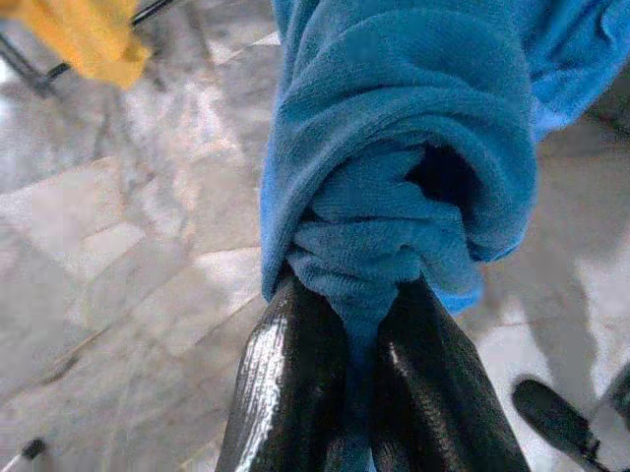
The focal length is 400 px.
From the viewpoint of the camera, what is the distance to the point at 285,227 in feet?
0.242

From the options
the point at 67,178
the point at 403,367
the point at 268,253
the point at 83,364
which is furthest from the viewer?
the point at 67,178

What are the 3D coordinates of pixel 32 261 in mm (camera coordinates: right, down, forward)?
(-626, 57, 869)

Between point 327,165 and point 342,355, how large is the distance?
0.030m

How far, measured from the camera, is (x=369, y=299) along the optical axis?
65mm

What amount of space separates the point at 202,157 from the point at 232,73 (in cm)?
25.9

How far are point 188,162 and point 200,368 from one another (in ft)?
1.511

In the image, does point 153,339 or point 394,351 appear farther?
point 153,339

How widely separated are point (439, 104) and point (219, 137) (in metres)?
0.935

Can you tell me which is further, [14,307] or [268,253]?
[14,307]

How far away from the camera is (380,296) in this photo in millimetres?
65

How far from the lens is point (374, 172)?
0.066m

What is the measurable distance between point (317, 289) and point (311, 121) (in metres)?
0.031

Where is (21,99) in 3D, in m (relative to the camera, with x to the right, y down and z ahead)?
(-0.808, -0.367, 1.078)

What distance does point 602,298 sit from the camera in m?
0.700

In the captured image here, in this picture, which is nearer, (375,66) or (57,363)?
(375,66)

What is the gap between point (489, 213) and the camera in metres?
0.078

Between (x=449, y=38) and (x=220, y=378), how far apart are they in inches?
29.06

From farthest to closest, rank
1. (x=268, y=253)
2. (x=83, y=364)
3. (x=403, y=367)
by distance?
(x=83, y=364) → (x=268, y=253) → (x=403, y=367)

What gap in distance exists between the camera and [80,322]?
0.799m

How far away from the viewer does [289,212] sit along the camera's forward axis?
7.2cm

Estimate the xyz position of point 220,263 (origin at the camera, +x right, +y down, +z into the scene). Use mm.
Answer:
(-200, 57, 811)

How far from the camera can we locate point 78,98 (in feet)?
3.450
